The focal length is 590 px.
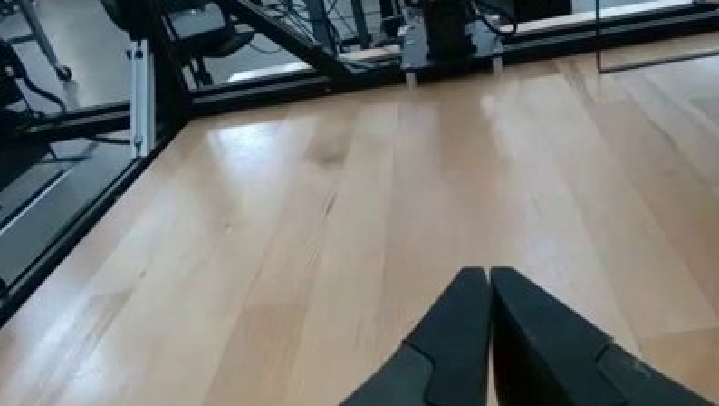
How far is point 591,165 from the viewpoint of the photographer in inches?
18.02

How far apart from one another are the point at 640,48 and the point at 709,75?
0.126 m

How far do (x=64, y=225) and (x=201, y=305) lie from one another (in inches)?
9.20

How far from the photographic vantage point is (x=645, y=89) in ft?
1.853

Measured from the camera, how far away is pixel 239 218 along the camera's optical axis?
0.518 m

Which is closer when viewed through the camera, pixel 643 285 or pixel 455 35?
pixel 643 285

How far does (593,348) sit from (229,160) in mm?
592

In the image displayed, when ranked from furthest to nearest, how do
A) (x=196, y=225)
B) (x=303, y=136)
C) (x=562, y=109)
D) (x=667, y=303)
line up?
(x=303, y=136) → (x=562, y=109) → (x=196, y=225) → (x=667, y=303)

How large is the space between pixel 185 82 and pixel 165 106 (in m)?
0.039

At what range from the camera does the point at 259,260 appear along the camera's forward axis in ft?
1.480

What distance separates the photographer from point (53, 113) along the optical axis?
0.815 metres

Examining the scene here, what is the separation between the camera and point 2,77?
755 millimetres

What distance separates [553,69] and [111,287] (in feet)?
1.676

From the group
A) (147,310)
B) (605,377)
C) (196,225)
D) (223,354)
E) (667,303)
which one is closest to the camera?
(605,377)

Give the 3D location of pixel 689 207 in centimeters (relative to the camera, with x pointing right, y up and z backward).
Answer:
(22.7, -0.3, -37.8)

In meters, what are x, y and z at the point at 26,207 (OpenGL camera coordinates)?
(-1.586, -0.021, -3.015)

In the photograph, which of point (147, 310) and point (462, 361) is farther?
point (147, 310)

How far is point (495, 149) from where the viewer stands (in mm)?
523

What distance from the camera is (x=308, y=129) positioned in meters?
0.667

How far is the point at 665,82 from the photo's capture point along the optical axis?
0.567 m

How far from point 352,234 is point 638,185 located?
8.62 inches

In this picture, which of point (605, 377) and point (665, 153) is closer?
point (605, 377)

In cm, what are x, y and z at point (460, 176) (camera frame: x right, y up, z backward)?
(8.7, 2.3, -49.3)
